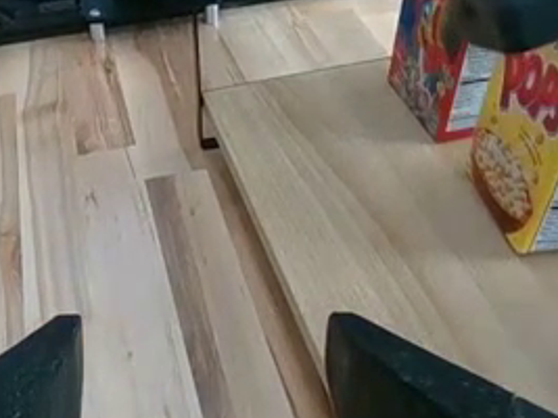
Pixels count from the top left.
Relative to the camera, the spot at pixel 360,128 sits at a depth of 0.44 m.
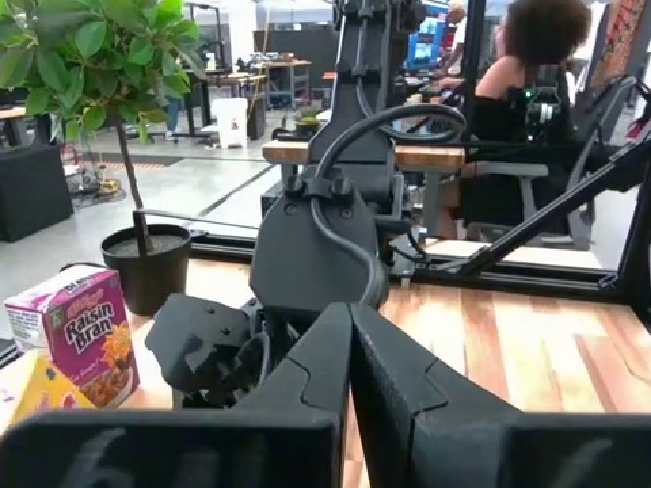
Relative to the camera, the spot at pixel 186,124 sits at a depth of 5.80 m.
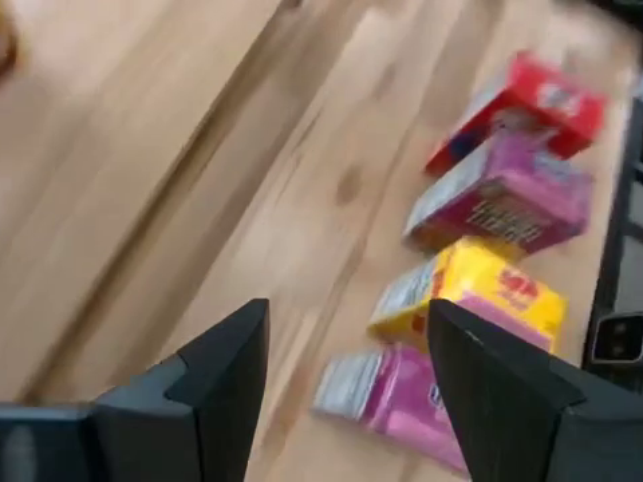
Relative to the camera, the spot at pixel 253,228 sits at a depth of 0.34 m.
